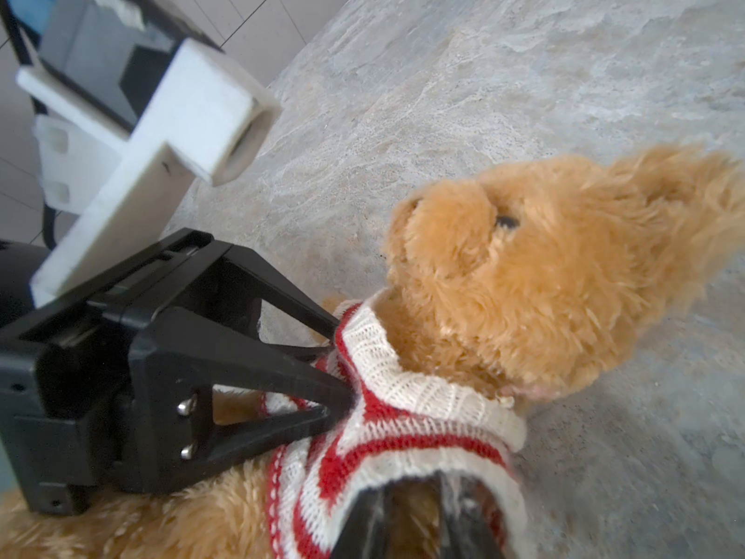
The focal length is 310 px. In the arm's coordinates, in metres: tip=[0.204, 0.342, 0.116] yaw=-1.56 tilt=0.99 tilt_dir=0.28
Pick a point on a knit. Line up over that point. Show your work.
Knit: pixel (420, 426)
Going straight down, the gripper lands at: (404, 481)
Gap right in the image ≈ 0.008 m
Gap up in the image ≈ 0.014 m
Image right, in the arm's axes = (cos(yaw), sin(yaw)) = (cos(-1.56), sin(-1.56)) = (0.011, -1.000)
Image up, in the arm's axes = (-sin(yaw), cos(yaw)) = (1.000, 0.011)
Move = gap right · image right + gap up · image up = 0.008 · (0.011, -1.000) + 0.014 · (1.000, 0.011) = (0.014, -0.008) m
Goal = tip + move = (0.204, 0.342) + (0.014, -0.008) = (0.218, 0.334) m
Length of the move = √(0.014² + (-0.008)²) = 0.016 m
Lined up already (within 0.02 m)? 0.016 < 0.02, so yes
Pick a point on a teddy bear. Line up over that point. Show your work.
Teddy bear: pixel (544, 257)
Going straight down, the gripper lands at: (404, 481)
Gap right in the image ≈ 0.051 m
Gap up in the image ≈ 0.061 m
Image right, in the arm's axes = (cos(yaw), sin(yaw)) = (cos(-1.56), sin(-1.56)) = (0.011, -1.000)
Image up, in the arm's axes = (-sin(yaw), cos(yaw)) = (1.000, 0.011)
Move = gap right · image right + gap up · image up = 0.051 · (0.011, -1.000) + 0.061 · (1.000, 0.011) = (0.062, -0.050) m
Goal = tip + move = (0.204, 0.342) + (0.062, -0.050) = (0.266, 0.292) m
Length of the move = √(0.062² + (-0.050)²) = 0.080 m
Lined up already (within 0.02 m)? 0.080 ≥ 0.02, so no
